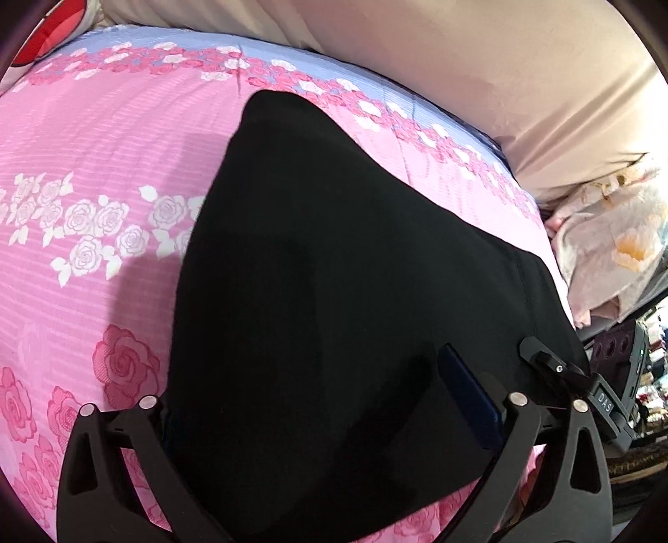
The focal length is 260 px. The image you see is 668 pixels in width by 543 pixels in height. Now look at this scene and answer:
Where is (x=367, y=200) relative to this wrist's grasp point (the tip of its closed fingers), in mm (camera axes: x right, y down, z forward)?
(20, -74, 6)

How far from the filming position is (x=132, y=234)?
0.108 metres

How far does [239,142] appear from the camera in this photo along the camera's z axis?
121 mm

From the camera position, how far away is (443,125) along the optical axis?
1.310 feet

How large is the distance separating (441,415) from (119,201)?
0.705 feet

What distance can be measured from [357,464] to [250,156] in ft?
0.491

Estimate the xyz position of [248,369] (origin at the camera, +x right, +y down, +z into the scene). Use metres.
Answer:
(-0.029, 0.033, 0.080)

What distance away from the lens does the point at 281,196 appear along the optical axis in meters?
0.113

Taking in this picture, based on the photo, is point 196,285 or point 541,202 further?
point 541,202

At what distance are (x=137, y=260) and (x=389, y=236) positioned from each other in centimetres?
13.6

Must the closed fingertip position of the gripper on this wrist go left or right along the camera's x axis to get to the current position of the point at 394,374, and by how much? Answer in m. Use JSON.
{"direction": "right", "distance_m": 0.029}

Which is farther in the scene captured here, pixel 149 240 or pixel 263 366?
pixel 149 240

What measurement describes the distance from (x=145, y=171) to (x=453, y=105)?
493 millimetres

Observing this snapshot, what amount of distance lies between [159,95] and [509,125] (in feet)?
1.884

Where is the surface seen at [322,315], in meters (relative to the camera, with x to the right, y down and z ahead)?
(-0.004, 0.017, 0.104)

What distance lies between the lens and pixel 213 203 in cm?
10.3

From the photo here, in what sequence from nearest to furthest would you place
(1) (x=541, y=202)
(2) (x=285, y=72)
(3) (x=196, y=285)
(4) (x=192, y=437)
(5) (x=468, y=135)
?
(4) (x=192, y=437) < (3) (x=196, y=285) < (2) (x=285, y=72) < (5) (x=468, y=135) < (1) (x=541, y=202)

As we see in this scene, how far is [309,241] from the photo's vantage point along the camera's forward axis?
11.2 centimetres

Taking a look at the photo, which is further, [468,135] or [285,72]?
[468,135]

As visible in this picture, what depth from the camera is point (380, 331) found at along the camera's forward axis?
0.114 meters

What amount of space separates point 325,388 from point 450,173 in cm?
34.0

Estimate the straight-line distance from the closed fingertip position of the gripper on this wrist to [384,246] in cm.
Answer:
5.6

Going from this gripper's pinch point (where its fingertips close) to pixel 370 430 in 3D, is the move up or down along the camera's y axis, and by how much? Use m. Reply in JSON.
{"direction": "down", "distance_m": 0.032}

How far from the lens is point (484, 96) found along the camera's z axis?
0.306 metres

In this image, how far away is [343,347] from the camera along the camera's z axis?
0.339 ft

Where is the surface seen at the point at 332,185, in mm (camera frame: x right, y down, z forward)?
(0, -45, 129)

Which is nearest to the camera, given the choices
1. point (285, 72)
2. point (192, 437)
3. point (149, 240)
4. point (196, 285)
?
point (192, 437)
